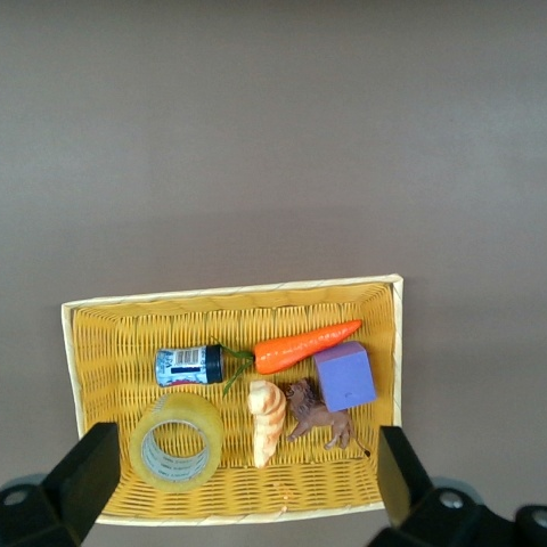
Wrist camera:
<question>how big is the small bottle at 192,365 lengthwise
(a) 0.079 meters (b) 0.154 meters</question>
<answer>(a) 0.079 meters</answer>
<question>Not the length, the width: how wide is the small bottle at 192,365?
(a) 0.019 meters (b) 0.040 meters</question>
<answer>(b) 0.040 meters</answer>
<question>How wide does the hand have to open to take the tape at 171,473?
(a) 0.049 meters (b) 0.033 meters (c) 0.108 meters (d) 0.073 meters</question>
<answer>(c) 0.108 meters</answer>
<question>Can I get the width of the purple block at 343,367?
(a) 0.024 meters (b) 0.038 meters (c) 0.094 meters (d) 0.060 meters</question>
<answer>(d) 0.060 meters</answer>
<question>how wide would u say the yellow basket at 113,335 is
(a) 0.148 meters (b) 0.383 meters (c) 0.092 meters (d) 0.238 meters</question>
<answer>(b) 0.383 meters</answer>
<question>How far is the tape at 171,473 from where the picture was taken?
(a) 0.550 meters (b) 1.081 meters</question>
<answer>(a) 0.550 meters</answer>
